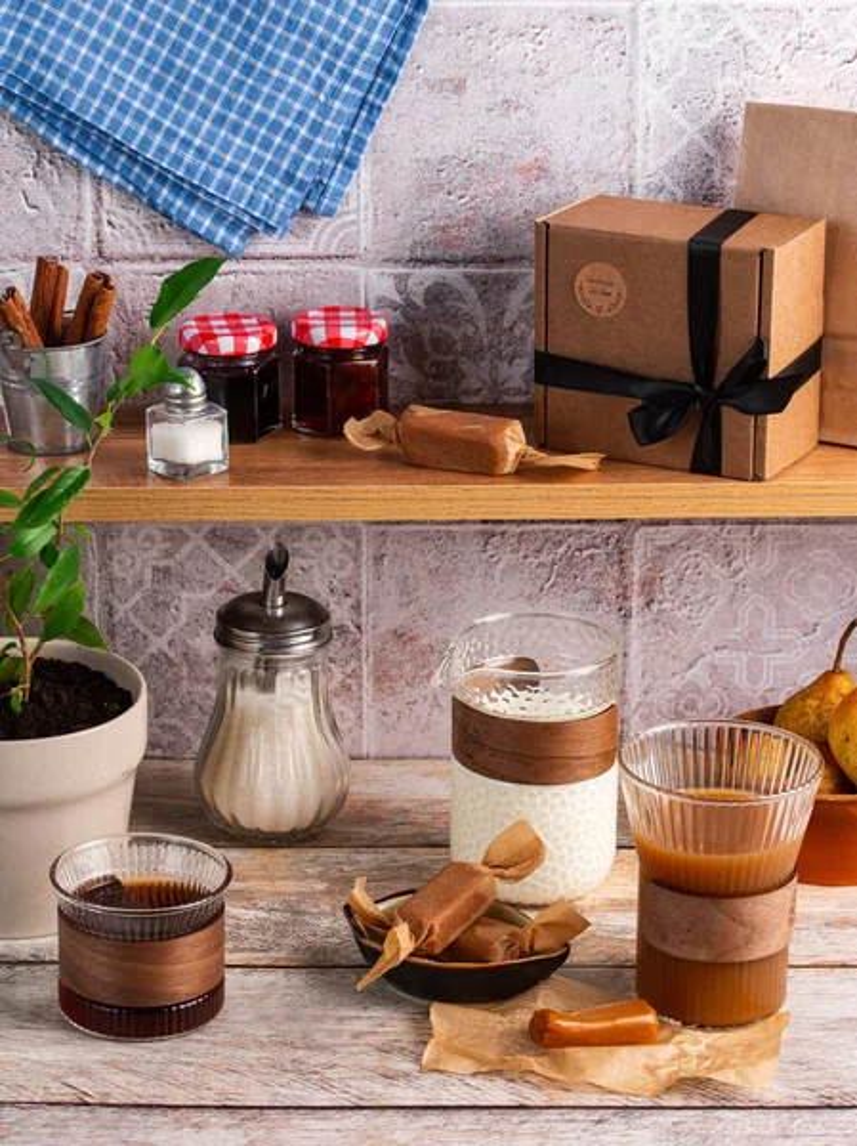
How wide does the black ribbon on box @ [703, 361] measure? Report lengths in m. 0.10
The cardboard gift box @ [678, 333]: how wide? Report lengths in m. 0.13
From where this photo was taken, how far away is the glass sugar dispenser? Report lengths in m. 1.40
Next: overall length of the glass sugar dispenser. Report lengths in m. 0.15
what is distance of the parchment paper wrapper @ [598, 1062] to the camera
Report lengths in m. 1.23
